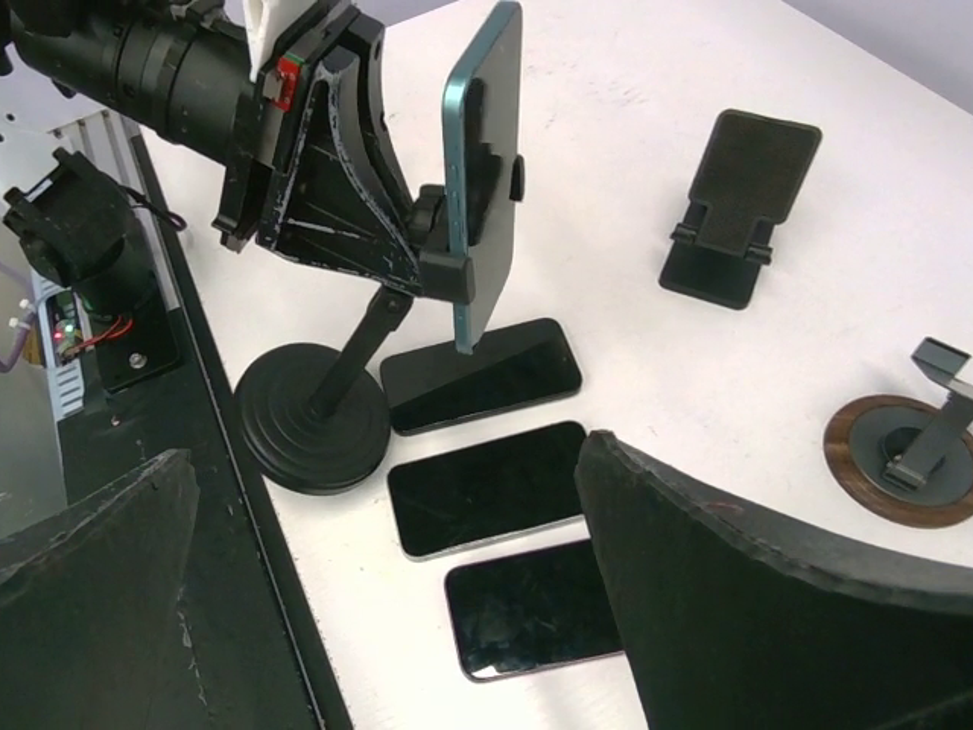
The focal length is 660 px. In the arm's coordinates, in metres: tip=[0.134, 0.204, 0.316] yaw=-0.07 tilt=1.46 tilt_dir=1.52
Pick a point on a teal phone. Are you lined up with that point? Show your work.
Teal phone: pixel (482, 90)
Going straight down, the gripper lands at: (455, 667)
Gap right in the picture ~ 0.034 m
Gap up in the picture ~ 0.164 m
Picture right, in the arm's axes = (cos(yaw), sin(yaw)) = (cos(-0.07), sin(-0.07)) = (0.998, -0.070)
Picture up, in the arm's axes = (-sin(yaw), cos(yaw)) = (0.070, 0.998)
Move = gap right * picture right + gap up * picture up = 0.034 * (0.998, -0.070) + 0.164 * (0.070, 0.998) = (0.045, 0.161) m
Goal = tip + move = (0.134, 0.204) + (0.045, 0.161) = (0.179, 0.365) m
Distance to move = sqrt(0.045**2 + 0.161**2) = 0.167 m
Lined up (within 0.02 m)? 0.167 >= 0.02, so no
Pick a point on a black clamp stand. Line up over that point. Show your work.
Black clamp stand: pixel (759, 151)
Going straight down, the gripper lands at: (455, 667)
Gap right in the picture ~ 0.237 m
Gap up in the picture ~ 0.314 m
Picture right, in the arm's axes = (cos(yaw), sin(yaw)) = (cos(-0.07), sin(-0.07)) = (0.998, -0.070)
Picture up, in the arm's axes = (-sin(yaw), cos(yaw)) = (0.070, 0.998)
Move = gap right * picture right + gap up * picture up = 0.237 * (0.998, -0.070) + 0.314 * (0.070, 0.998) = (0.259, 0.297) m
Goal = tip + move = (0.134, 0.204) + (0.259, 0.297) = (0.393, 0.501) m
Distance to move = sqrt(0.259**2 + 0.297**2) = 0.394 m
Already lined up (within 0.02 m)? 0.394 >= 0.02, so no
